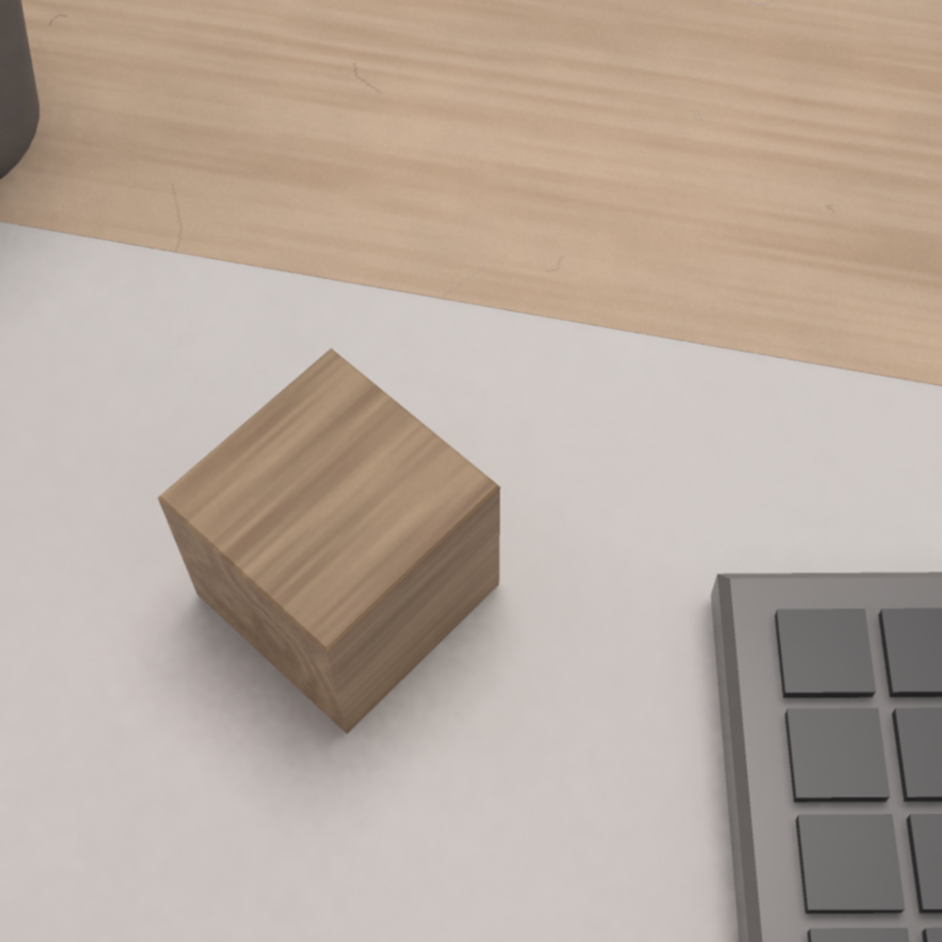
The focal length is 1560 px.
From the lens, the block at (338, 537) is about 26.4 cm away.
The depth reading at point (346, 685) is 27.2 cm.
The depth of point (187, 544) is 27.7 cm.
